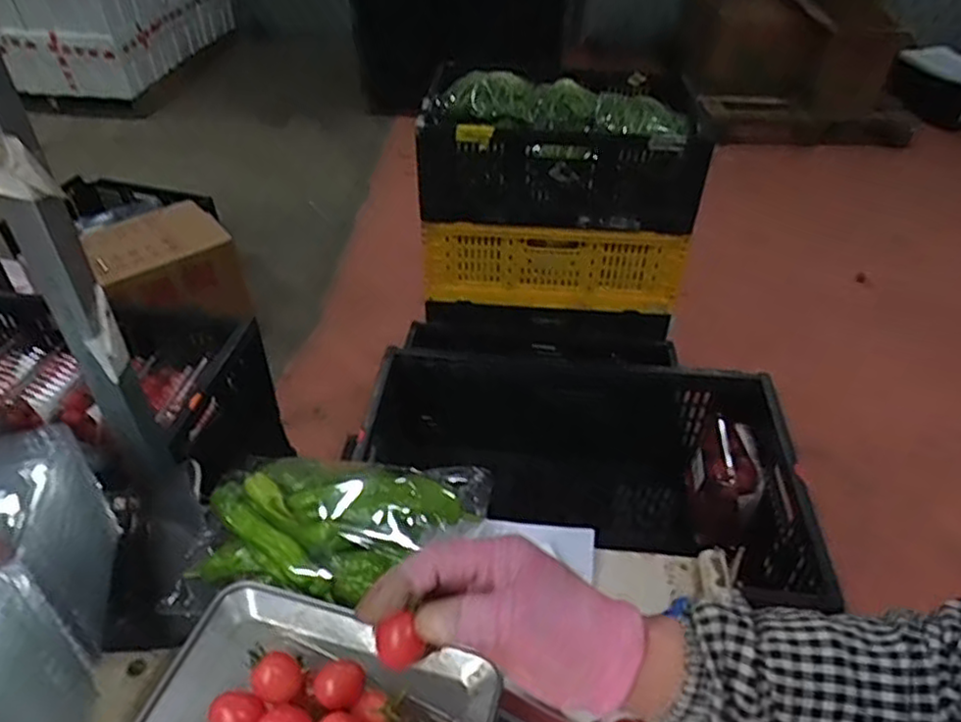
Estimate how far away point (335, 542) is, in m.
0.623
